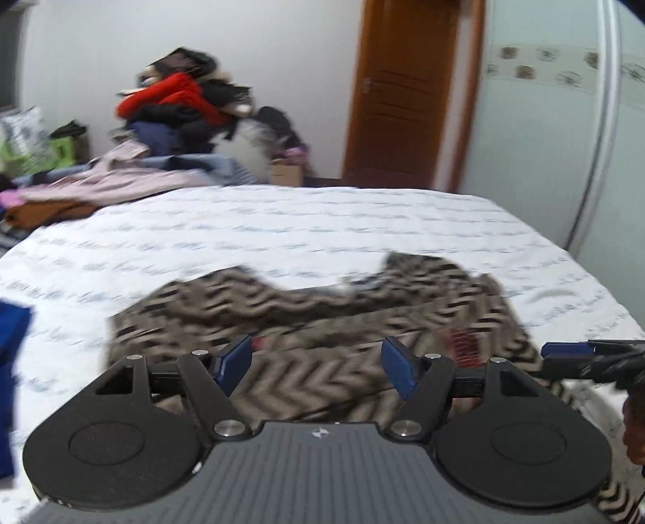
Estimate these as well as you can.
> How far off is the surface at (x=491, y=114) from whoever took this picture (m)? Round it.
1.2 m.
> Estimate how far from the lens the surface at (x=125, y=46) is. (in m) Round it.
1.5 m.
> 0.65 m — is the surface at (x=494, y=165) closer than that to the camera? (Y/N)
N.
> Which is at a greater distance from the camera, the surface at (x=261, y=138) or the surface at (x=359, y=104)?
The surface at (x=359, y=104).
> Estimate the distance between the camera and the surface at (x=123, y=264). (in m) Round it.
0.3 m.
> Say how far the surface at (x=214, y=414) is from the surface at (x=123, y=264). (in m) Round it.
0.4 m.
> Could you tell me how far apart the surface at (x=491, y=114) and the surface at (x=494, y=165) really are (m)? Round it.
0.3 m.
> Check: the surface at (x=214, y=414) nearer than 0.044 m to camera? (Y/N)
N.
